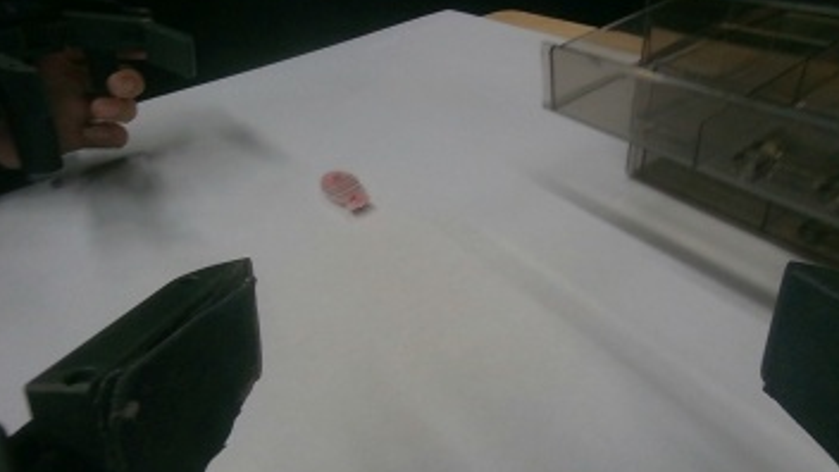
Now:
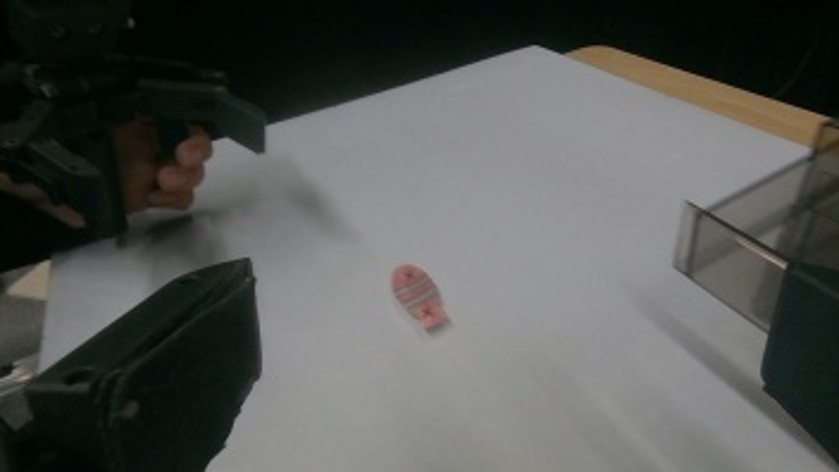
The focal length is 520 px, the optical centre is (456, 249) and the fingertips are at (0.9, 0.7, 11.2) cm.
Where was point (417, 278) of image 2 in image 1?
[343, 179]
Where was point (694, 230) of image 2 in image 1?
[551, 65]
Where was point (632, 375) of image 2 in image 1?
[530, 224]
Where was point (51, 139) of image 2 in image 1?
out of view
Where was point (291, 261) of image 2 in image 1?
[228, 182]
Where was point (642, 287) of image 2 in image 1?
[539, 169]
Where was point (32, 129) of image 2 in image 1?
out of view
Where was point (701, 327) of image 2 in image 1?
[587, 189]
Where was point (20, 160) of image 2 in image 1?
out of view
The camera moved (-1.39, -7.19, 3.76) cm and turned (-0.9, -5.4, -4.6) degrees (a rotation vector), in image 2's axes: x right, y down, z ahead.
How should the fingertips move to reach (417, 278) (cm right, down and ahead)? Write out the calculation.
In image 1: (343, 179)
Lens distortion: small
With the camera's turn undone = (343, 179) rotated by (0.9, 5.4, 4.6) degrees = (399, 165)
Shift in y = 165 - 278 = -113 px
Pixels from centre = 165 - 249 = -84 px
Depth = (focal length * move down - pixels from centre * move ahead) / shift = (520 * (-7.19) - (-84) * 3.76) / (-113) = (-3738.8 - (-315.84)) / (-113) = -3422.96 / (-113) = 30.3 cm
Right of the camera = (x - centre x) * depth / focal length = (417 - 456) * 30.3 / 520 = -2.3 cm
Down from the camera = (y - centre y) * depth / focal length = (278 - 249) * 30.3 / 520 = 1.7 cm
From the fingertips = (right, down, depth) - fingertips = (-2.3, 1.7, 30.3) - (0.9, 0.7, 11.2) = (-3.2, 1.0, 19.1) cm
Is that point where the fingertips would close? no
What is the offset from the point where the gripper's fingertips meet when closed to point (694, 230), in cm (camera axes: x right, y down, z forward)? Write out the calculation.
In image 1: (551, 65)
Lens distortion: small
With the camera's turn undone = (551, 65) rotated by (0.9, 5.4, 4.6) degrees = (619, 62)
Shift in y = 62 - 230 = -168 px
Pixels from centre = 62 - 249 = -187 px
Depth = (focal length * move down - pixels from centre * move ahead) / shift = (520 * (-7.19) - (-187) * 3.76) / (-168) = (-3738.8 - (-703.12)) / (-168) = -3035.68 / (-168) = 18.1 cm
Right of the camera = (x - centre x) * depth / focal length = (694 - 456) * 18.1 / 520 = 8.3 cm
Down from the camera = (y - centre y) * depth / focal length = (230 - 249) * 18.1 / 520 = -0.7 cm
From the fingertips = (right, down, depth) - fingertips = (8.3, -0.7, 18.1) - (0.9, 0.7, 11.2) = (7.4, -1.4, 6.9) cm
Is that point where the fingertips would close? no
